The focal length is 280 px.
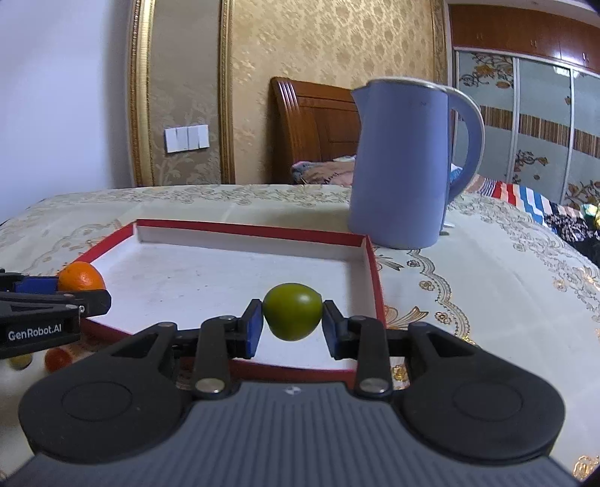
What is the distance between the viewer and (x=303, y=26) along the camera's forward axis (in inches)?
44.06

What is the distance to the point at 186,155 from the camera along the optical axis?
96.0cm

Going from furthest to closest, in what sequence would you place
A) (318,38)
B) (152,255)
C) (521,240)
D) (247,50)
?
(318,38) > (247,50) > (521,240) > (152,255)

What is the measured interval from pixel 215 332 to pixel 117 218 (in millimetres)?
483

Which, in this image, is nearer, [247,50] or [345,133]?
[247,50]

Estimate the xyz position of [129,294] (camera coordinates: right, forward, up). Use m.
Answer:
(-0.170, 0.255, -0.060)

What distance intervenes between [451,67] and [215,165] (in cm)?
307.9

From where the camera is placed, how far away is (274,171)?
127.4 cm

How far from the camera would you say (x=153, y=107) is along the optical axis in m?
0.813

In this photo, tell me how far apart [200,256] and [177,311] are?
0.100m

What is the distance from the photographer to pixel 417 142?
31.7 cm

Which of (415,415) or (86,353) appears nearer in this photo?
(415,415)

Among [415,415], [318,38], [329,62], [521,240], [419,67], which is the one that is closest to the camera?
[415,415]

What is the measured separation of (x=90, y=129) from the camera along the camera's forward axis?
2.458ft

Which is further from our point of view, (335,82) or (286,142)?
(335,82)

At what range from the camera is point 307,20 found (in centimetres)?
112.0

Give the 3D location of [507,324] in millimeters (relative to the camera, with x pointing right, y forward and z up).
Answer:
(216, 208, -87)

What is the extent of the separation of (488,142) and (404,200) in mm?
3304

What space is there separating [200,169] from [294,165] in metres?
0.393

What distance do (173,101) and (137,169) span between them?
27.7cm

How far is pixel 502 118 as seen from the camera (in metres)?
2.333

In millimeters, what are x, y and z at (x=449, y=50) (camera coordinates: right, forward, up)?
(1799, 2280, 2140)

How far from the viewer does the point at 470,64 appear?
2.387 m
